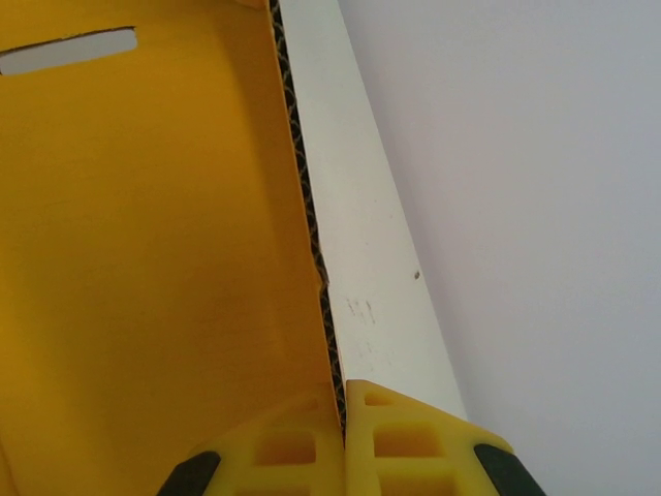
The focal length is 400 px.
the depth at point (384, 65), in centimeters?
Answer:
Its depth is about 37.7 cm.
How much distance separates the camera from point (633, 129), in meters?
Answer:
Close to 0.306 m.
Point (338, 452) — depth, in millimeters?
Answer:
About 61 mm from the camera.
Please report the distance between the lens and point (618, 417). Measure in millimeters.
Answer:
391 mm or so.
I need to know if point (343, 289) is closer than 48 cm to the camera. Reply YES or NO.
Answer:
YES
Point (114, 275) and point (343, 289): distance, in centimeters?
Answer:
That's roughly 20.2 cm.
